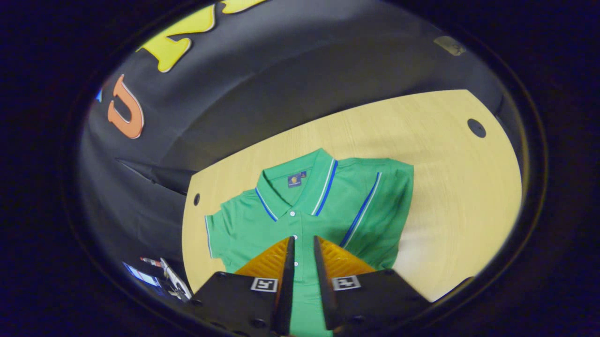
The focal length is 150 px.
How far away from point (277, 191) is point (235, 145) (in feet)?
0.77

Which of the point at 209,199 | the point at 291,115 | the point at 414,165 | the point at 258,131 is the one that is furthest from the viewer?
the point at 209,199

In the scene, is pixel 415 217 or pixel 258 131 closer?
pixel 415 217

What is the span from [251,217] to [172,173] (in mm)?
606

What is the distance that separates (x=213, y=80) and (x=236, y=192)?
0.30 metres

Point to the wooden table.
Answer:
(445, 187)

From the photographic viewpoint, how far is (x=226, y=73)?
191 mm

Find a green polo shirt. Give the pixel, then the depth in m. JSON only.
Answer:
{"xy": [304, 210], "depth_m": 0.240}

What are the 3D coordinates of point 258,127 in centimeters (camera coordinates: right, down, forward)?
(-10.6, -12.7, 34.7)

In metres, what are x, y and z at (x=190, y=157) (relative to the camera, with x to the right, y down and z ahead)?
(-0.407, -0.063, 0.437)

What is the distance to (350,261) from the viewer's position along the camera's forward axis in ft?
0.28

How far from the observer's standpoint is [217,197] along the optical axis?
0.39m

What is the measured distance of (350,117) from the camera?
29.1 cm

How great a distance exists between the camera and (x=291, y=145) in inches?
13.20

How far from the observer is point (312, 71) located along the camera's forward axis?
209mm

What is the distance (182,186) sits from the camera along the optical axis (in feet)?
2.14

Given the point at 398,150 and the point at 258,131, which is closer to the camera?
the point at 398,150

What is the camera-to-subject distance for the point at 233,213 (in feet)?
1.05

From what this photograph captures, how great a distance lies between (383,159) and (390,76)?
202 millimetres
